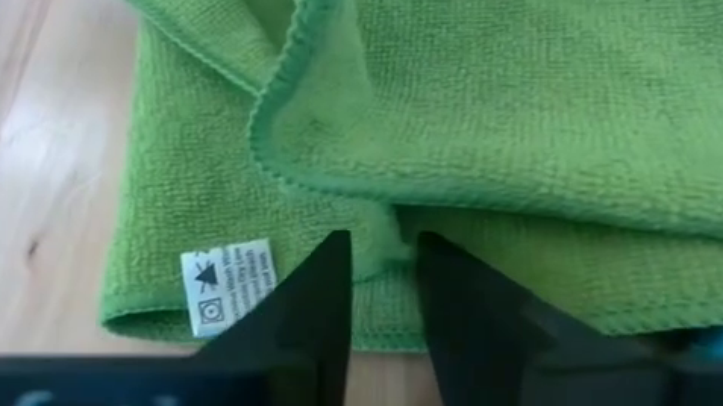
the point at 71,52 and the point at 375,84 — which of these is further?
the point at 71,52

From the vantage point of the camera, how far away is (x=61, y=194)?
0.15 metres

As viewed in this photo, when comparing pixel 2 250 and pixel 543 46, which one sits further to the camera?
pixel 2 250

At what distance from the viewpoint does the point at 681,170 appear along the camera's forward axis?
9.7 cm

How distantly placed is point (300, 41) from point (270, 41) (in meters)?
0.05

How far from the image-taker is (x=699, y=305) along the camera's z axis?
0.297ft

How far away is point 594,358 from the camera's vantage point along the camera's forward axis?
5.9 centimetres

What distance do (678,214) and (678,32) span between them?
0.05 m

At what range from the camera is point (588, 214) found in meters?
0.10

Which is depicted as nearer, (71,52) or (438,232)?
(438,232)

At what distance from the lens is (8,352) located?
13.3 centimetres

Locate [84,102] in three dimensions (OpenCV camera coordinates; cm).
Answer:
(-9.5, -3.4, 16.3)

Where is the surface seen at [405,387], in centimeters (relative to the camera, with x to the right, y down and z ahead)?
(0.9, 3.9, 10.7)

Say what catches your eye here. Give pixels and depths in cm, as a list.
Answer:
- white label [231,287]: 11.3 cm

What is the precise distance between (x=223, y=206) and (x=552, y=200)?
7.5 cm

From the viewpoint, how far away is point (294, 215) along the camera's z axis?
11.9 centimetres

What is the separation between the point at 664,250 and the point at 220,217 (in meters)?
0.10

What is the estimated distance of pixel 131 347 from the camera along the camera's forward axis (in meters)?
0.12
